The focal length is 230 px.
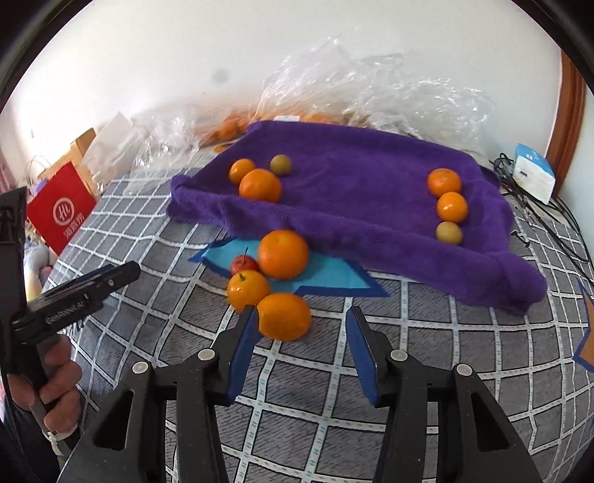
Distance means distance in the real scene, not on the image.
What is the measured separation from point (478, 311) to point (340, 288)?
0.394 ft

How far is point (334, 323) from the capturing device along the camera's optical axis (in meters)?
0.154

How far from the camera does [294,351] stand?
0.468 ft

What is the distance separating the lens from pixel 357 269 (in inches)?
7.12

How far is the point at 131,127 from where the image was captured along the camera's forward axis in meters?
0.408

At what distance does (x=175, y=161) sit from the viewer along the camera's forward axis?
32.0cm

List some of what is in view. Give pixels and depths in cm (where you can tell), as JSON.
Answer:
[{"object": "blue tissue pack", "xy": [532, 173]}, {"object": "purple towel", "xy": [352, 193], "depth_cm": 23.9}, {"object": "small red apple", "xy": [243, 263], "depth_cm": 17.3}, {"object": "red paper bag", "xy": [61, 213]}]

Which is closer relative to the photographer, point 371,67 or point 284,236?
point 284,236

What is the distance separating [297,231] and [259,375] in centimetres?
11.2

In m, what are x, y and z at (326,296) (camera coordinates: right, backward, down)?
(0.019, -0.169, 0.033)

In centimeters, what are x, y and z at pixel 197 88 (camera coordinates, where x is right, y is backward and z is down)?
(-25.6, -41.0, -40.4)

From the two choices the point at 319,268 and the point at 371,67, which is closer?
the point at 319,268

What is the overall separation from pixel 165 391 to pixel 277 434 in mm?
82

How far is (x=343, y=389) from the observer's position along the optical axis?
0.122 metres

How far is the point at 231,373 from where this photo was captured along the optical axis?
0.068 m

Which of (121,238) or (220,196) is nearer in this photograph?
(220,196)

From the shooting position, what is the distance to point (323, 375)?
0.130m

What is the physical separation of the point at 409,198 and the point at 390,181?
3.7 centimetres
